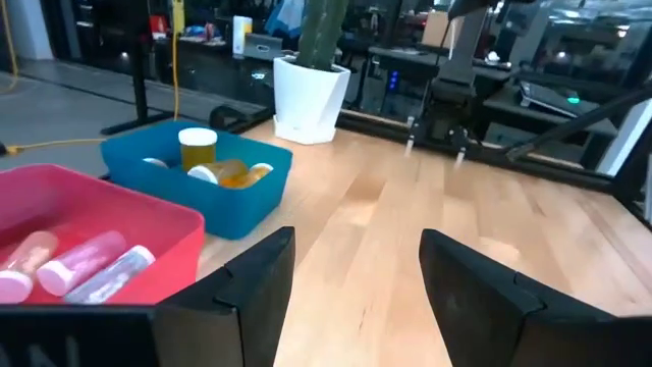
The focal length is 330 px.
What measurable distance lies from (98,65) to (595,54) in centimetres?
499.4

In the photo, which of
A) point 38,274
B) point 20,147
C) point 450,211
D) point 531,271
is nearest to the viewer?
point 38,274

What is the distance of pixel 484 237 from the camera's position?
0.44m

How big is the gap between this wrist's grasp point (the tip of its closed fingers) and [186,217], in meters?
0.21

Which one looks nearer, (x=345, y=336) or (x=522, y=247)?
(x=345, y=336)

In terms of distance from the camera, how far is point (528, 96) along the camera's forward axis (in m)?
1.02

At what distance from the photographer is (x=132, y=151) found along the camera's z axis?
0.39 metres

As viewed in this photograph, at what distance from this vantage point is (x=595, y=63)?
8.757 feet

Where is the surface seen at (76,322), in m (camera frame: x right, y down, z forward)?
(-0.027, 0.014, 0.035)

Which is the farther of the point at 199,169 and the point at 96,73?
the point at 96,73

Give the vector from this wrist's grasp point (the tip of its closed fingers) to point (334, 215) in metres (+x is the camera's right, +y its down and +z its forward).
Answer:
(-0.003, 0.018, 0.323)

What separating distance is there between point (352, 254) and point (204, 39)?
7.390 feet

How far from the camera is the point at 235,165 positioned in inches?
16.73

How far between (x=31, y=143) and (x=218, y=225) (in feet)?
8.97

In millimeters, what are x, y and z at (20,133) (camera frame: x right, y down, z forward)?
(-2243, -395, 2378)

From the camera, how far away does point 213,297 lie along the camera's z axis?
0.202ft

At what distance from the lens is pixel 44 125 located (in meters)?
2.54

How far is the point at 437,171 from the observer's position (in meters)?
0.63

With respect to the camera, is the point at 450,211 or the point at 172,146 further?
the point at 450,211

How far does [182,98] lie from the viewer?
3509mm

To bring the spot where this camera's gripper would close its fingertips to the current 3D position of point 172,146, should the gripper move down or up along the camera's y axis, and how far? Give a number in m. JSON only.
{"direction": "up", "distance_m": 0.076}

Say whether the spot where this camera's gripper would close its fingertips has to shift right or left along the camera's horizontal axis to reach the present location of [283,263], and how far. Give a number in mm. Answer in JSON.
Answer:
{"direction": "left", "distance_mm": 22}

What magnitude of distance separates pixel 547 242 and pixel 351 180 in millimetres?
290

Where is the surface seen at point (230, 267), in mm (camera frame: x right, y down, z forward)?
(-22, 18, 75)

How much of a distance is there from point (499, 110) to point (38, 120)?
327.4cm

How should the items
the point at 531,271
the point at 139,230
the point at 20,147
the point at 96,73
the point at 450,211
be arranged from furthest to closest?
the point at 96,73 → the point at 20,147 → the point at 450,211 → the point at 531,271 → the point at 139,230

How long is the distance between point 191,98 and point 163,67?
0.44 m
